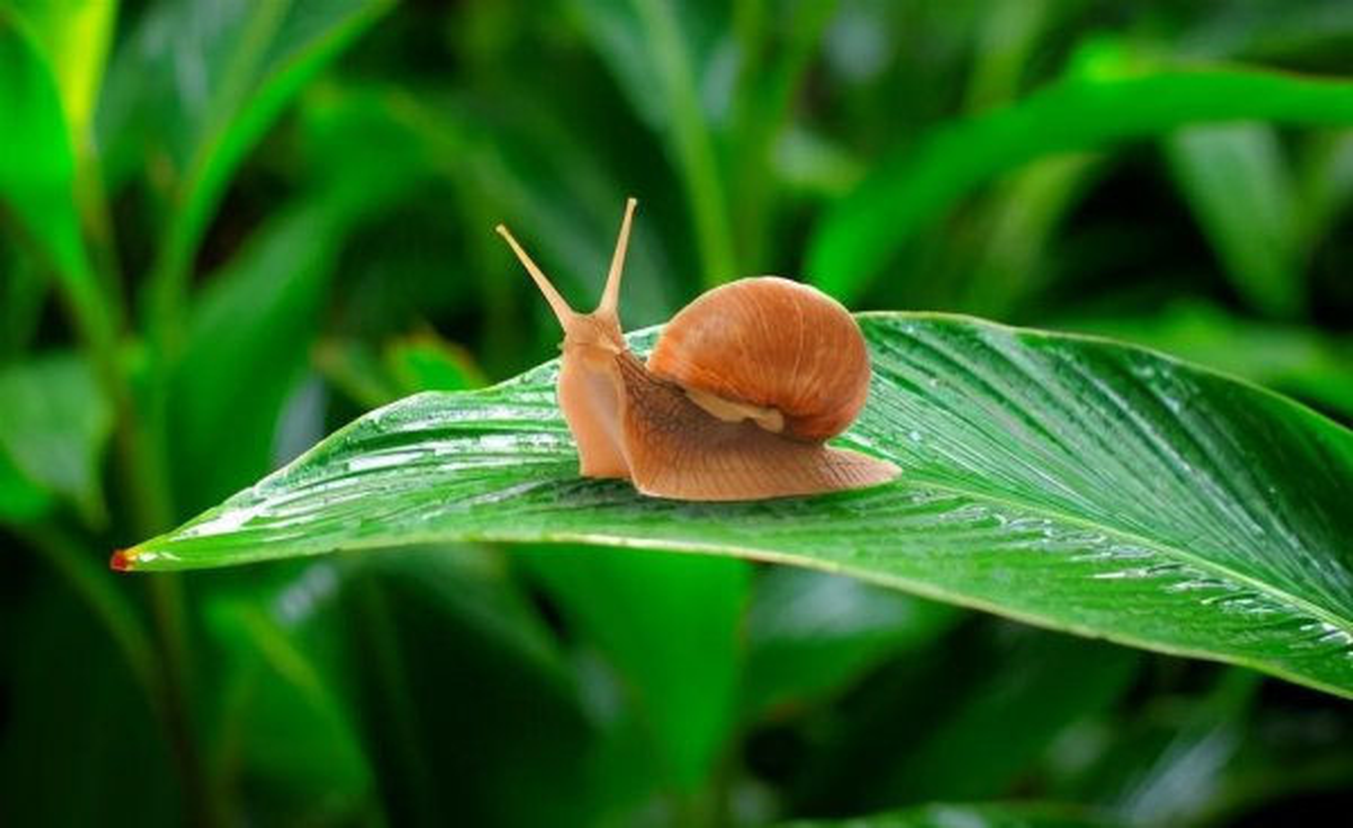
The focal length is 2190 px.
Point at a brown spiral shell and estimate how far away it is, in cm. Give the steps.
Pixel: (770, 353)
Edges: (668, 326), (867, 380)
Span in pixels = sqrt((867 - 668)^2 + (380 - 326)^2) = 206 px
Real span: about 3.6 cm
Distance = focal length * real span / span in pixels = 2190 * 3.6 / 206 = 38.3 cm
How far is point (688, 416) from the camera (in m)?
0.403
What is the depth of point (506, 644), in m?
0.578
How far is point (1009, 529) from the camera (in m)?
0.352
